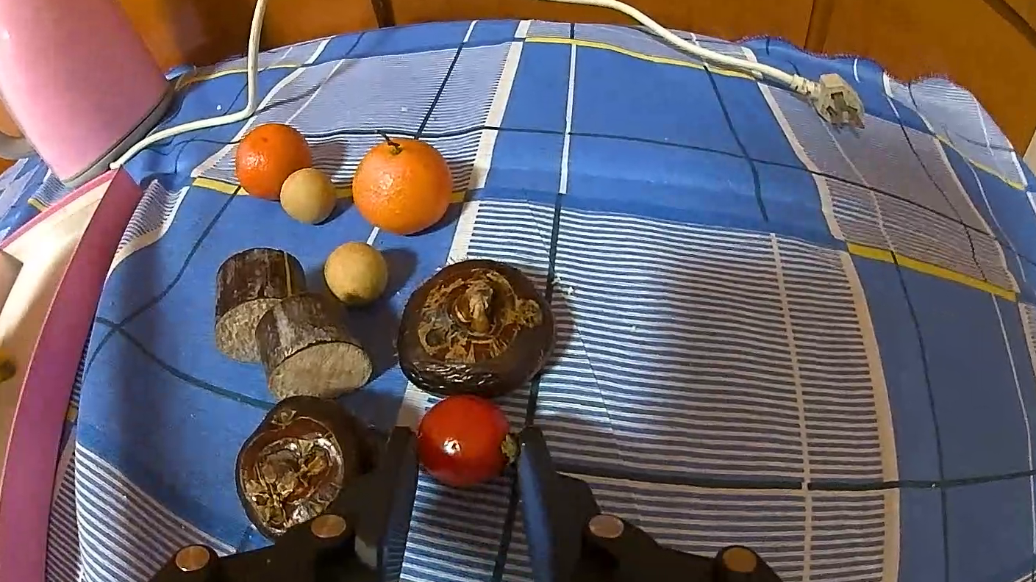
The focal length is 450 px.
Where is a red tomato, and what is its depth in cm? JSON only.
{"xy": [465, 438], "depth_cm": 11.4}
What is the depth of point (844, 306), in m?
0.133
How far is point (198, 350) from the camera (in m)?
0.161
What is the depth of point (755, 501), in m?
0.107
